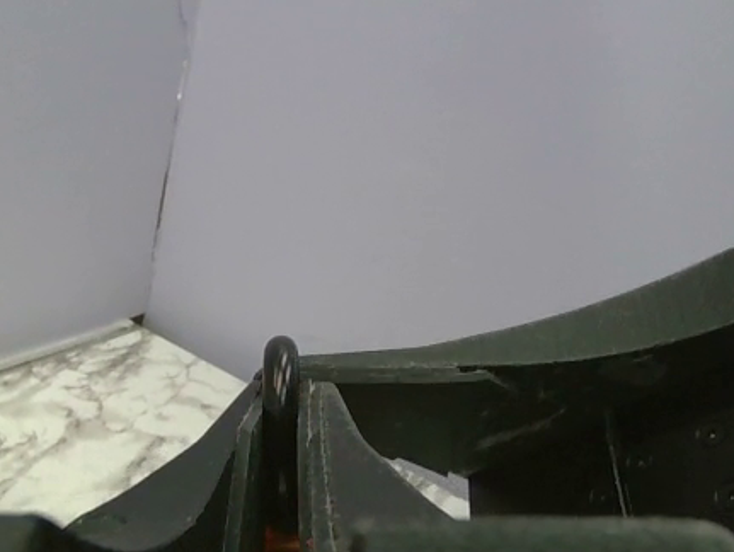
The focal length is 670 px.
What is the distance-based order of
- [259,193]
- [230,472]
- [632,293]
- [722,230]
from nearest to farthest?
[230,472]
[632,293]
[722,230]
[259,193]

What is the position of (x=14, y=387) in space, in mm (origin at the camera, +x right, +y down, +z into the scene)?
(-346, 109, 624)

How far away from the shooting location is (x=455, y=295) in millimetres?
751

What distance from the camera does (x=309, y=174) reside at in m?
0.804

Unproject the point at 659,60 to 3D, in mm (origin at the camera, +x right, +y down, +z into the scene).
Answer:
(260, -192, 625)

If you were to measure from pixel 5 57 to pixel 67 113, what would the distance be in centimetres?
9.6

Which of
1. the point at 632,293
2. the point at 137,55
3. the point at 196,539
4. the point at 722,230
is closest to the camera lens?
the point at 196,539

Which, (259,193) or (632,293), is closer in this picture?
(632,293)

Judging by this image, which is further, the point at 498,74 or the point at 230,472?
the point at 498,74

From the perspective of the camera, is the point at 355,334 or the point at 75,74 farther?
the point at 355,334

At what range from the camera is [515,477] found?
0.185 meters

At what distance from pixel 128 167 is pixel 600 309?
760mm

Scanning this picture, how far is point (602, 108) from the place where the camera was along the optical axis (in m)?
0.653

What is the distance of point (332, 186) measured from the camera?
0.793 metres

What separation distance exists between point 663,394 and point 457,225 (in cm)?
58.0

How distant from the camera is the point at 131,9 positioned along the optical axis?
0.730 meters

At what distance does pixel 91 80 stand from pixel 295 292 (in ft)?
1.107

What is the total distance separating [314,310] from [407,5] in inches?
14.30

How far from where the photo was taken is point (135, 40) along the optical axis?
2.455ft

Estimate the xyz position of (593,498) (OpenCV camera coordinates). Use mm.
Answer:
(56, 55, 165)

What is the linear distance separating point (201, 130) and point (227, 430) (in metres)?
0.802

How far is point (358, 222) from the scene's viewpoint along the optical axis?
786mm

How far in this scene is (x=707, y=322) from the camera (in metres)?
0.146
